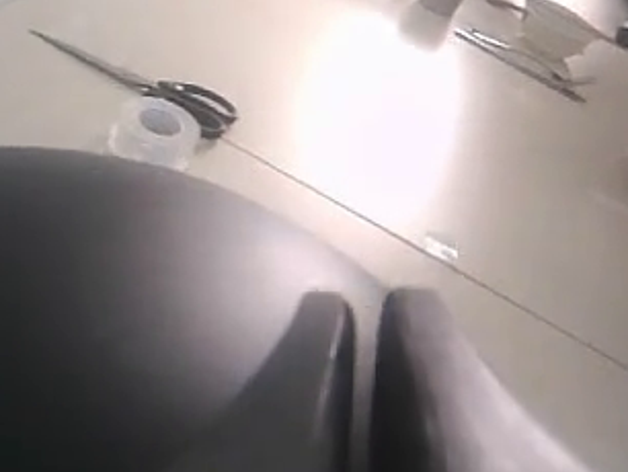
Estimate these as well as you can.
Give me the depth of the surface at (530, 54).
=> 1.256 meters.
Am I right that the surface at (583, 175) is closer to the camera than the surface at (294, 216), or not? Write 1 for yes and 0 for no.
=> 0
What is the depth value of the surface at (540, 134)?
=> 1.100 meters.
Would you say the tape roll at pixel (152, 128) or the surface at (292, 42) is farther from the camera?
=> The surface at (292, 42).
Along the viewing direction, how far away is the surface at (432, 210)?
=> 0.895 meters.
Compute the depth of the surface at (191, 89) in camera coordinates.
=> 0.847 meters.
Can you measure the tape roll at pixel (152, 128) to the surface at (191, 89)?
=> 0.082 meters.
